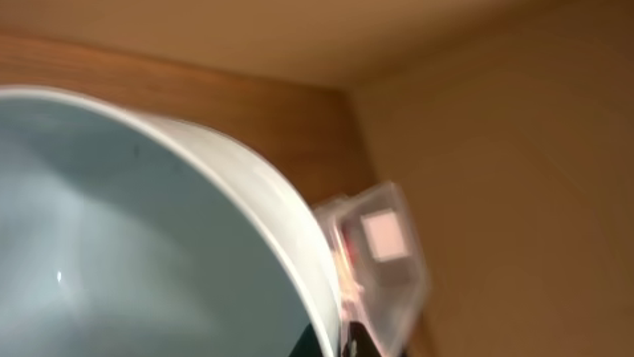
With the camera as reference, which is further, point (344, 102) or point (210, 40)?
point (344, 102)

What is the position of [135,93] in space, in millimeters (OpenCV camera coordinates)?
(-165, -78, 404)

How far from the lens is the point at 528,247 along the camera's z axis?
0.775 m

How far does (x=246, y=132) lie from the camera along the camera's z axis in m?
0.542

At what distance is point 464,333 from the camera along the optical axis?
860mm

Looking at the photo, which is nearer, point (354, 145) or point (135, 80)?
point (135, 80)

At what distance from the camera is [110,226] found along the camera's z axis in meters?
0.128

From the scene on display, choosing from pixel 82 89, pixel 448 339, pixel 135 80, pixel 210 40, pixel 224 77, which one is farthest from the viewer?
pixel 448 339

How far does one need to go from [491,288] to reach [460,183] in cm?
21.4

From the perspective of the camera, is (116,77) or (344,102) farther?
(344,102)

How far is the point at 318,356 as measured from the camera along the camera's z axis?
0.243 feet

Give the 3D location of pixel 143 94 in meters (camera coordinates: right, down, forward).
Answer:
(-0.161, -0.078, 0.412)

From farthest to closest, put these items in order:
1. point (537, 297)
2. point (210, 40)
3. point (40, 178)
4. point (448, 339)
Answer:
point (448, 339)
point (537, 297)
point (210, 40)
point (40, 178)

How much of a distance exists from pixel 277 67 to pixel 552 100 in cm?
47.7

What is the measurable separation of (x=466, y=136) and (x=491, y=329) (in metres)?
0.388

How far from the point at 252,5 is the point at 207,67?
0.383ft

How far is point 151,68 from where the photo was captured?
0.433 m

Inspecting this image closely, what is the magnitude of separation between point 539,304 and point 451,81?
45.1cm

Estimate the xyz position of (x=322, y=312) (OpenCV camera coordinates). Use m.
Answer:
(0.001, 0.025, 0.079)

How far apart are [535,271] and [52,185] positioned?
830 millimetres

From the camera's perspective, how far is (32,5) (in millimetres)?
313

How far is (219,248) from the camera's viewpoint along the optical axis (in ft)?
0.386

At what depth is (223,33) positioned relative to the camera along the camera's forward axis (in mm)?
455
